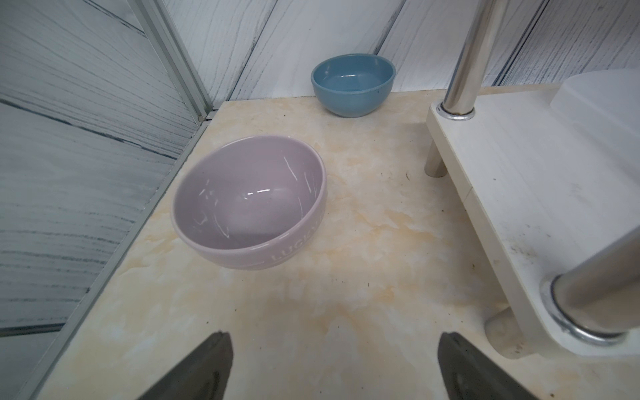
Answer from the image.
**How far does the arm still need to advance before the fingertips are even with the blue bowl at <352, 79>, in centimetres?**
34.2

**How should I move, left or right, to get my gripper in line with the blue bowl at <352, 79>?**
right

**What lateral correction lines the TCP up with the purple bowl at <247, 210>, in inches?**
2.9 left

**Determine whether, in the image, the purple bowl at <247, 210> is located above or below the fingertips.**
above

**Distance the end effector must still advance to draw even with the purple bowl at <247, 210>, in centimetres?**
12.3

